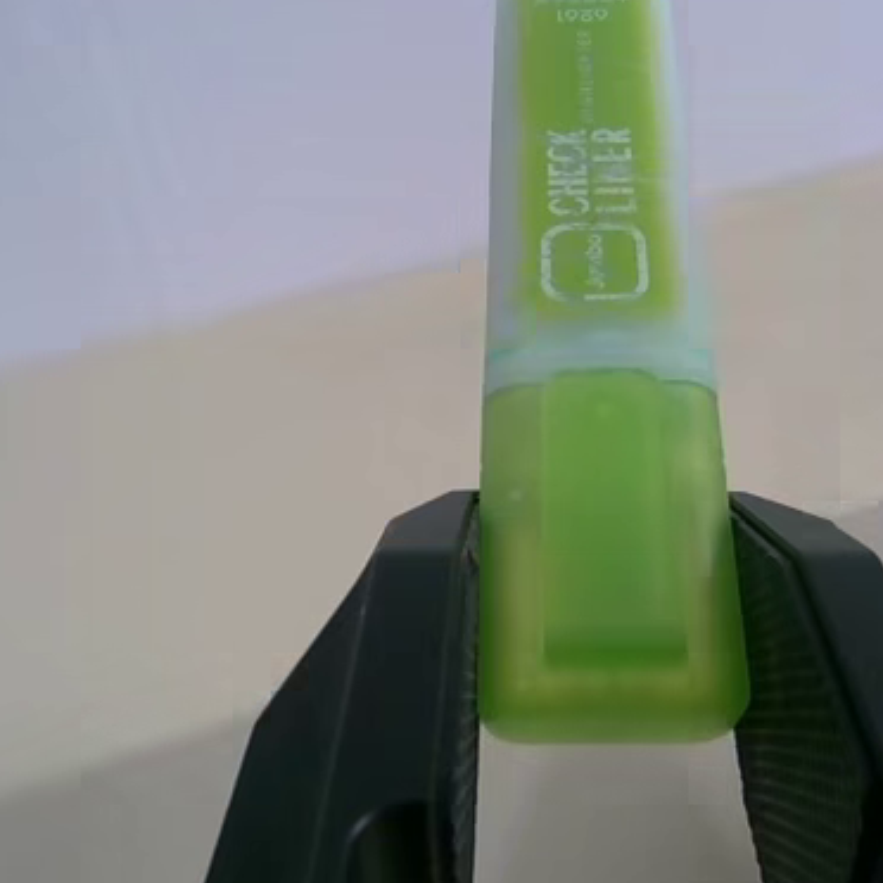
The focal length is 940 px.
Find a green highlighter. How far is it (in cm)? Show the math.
Pixel: (596, 369)
Edge pixels: (486, 351), (711, 349)
Size in pixels = sqrt((711 - 486)^2 + (351 - 349)^2) = 225 px
Real size ≈ 2.4 cm
Depth = focal length * real size / size in pixels = 940 * 2.4 / 225 = 10.0 cm
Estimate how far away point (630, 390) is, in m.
0.10
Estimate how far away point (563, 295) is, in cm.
10.2
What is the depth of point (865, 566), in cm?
7.6
